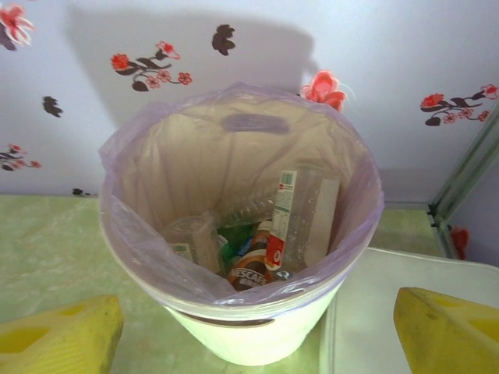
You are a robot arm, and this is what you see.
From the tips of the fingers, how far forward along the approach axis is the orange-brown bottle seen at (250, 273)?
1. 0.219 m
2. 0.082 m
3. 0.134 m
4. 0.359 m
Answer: 1.
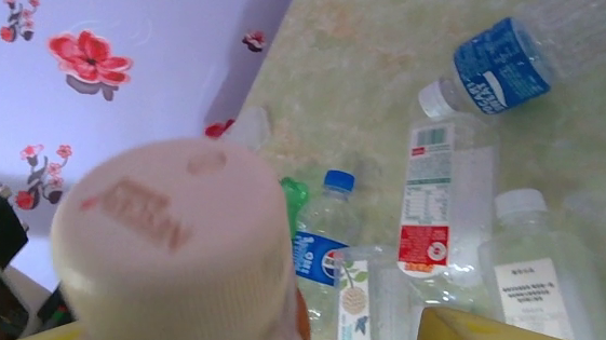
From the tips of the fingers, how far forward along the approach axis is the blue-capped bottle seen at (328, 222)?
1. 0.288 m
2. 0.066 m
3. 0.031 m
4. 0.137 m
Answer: 1.
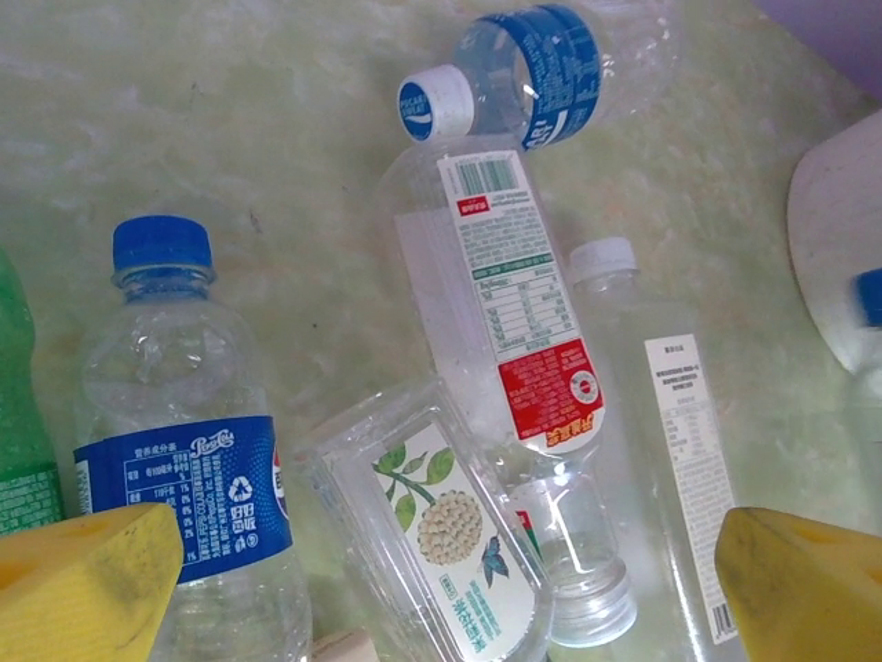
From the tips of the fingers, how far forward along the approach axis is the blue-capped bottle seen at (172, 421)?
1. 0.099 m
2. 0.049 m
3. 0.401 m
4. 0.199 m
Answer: 2.
